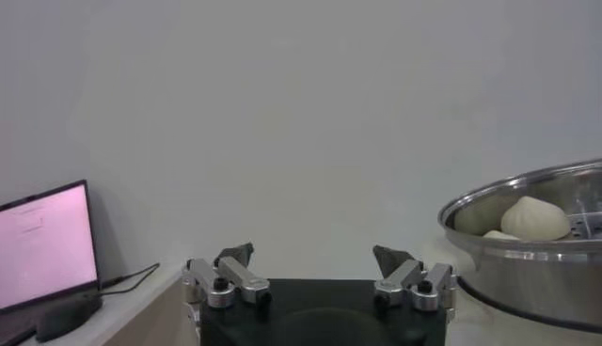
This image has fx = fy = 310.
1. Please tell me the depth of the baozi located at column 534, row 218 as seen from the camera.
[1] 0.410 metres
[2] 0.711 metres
[1] 0.410 metres
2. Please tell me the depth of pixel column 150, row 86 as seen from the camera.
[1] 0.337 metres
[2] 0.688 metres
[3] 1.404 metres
[2] 0.688 metres
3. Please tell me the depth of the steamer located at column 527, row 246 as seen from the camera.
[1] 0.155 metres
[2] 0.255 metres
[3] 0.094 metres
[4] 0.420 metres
[2] 0.255 metres
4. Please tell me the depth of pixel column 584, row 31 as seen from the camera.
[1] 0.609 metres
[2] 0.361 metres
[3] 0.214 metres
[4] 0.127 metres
[1] 0.609 metres
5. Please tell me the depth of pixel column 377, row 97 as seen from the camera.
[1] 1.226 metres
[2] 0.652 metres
[2] 0.652 metres
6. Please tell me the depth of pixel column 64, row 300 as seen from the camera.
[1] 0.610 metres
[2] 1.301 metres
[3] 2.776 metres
[1] 0.610 metres
